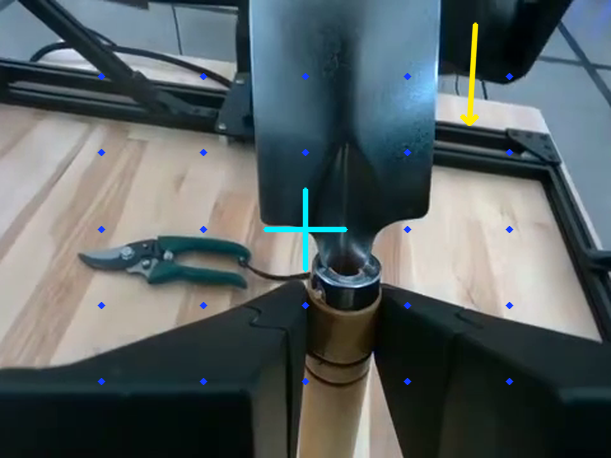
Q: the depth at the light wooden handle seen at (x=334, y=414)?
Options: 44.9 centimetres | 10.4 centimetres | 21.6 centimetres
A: 10.4 centimetres
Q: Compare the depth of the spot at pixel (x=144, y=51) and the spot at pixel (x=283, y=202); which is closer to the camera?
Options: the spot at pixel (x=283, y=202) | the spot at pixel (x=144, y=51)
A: the spot at pixel (x=283, y=202)
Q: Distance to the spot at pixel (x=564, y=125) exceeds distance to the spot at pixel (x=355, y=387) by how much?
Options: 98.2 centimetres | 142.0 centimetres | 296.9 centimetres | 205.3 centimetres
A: 205.3 centimetres
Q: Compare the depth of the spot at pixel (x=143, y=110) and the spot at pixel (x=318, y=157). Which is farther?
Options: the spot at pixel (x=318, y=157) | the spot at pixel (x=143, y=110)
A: the spot at pixel (x=143, y=110)
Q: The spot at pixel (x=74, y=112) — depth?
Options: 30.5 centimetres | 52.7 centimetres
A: 52.7 centimetres
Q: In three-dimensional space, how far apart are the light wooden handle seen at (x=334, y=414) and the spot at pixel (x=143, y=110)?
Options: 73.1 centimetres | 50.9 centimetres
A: 50.9 centimetres
